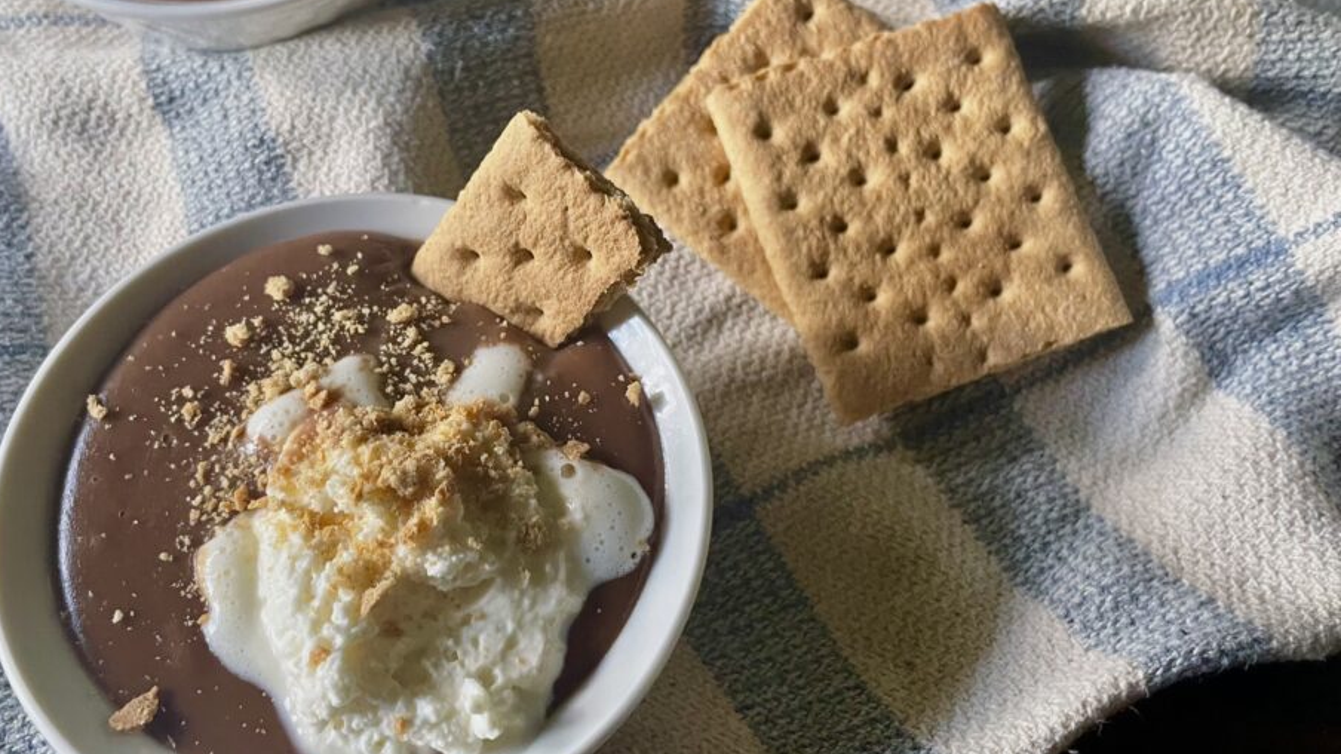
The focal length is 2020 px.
(1) How long would a straight line from the whipped cream dollop located at (x=414, y=569) to point (x=723, y=120) be?
(a) 6.7 centimeters
(b) 22.8 centimeters
(c) 3.6 centimeters
(d) 12.3 centimeters
Solution: (d) 12.3 centimeters
(2) what's the real distance point (x=217, y=521) to point (x=737, y=346)
(a) 11.6 centimeters
(b) 5.9 centimeters
Solution: (a) 11.6 centimeters
(3) Pick the farther one: the whipped cream dollop located at (x=414, y=569) or point (x=1218, y=129).
(a) the whipped cream dollop located at (x=414, y=569)
(b) point (x=1218, y=129)
Solution: (b) point (x=1218, y=129)
(4) What's the distance from my viewpoint to point (x=737, y=346)?
(a) 73.0 centimeters
(b) 40.1 centimeters
Solution: (b) 40.1 centimeters
(5) What distance is point (x=723, y=120) from the camera at?
(a) 15.7 centimeters
(b) 25.0 centimeters
(c) 39.7 centimeters
(d) 9.9 centimeters
Solution: (c) 39.7 centimeters
(6) Need depth of point (x=217, y=521) from the camera.
(a) 81.4 centimeters
(b) 33.8 centimeters
(c) 21.8 centimeters
(d) 52.5 centimeters
Solution: (b) 33.8 centimeters
